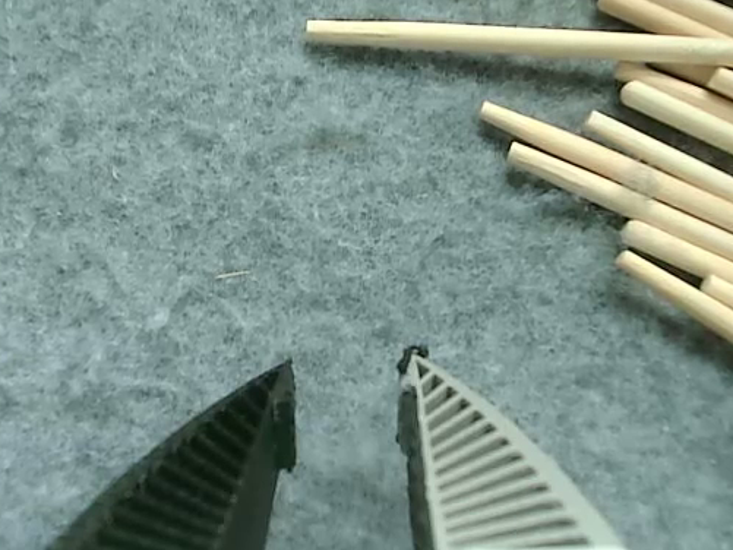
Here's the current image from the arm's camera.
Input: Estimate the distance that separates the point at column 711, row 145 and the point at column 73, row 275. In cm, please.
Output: 14.4cm.
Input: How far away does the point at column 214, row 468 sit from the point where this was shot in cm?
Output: 9.7cm.
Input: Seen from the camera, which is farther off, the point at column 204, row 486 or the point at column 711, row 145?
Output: The point at column 711, row 145.
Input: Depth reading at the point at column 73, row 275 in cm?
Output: 14.5cm.
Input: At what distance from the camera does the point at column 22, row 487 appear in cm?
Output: 13.7cm.
